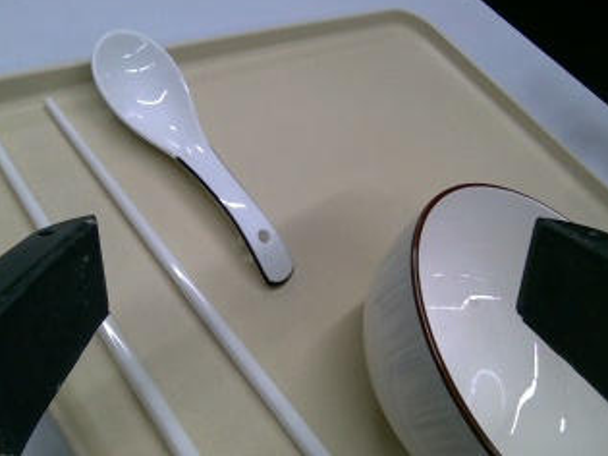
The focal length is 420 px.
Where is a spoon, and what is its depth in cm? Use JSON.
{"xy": [136, 72], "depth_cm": 19.4}
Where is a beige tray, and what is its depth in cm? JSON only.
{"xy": [358, 120], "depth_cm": 26.5}
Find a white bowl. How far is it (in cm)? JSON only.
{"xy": [456, 404], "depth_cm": 11.2}
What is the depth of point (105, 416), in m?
0.131
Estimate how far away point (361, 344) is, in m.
0.180
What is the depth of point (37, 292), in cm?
6.7
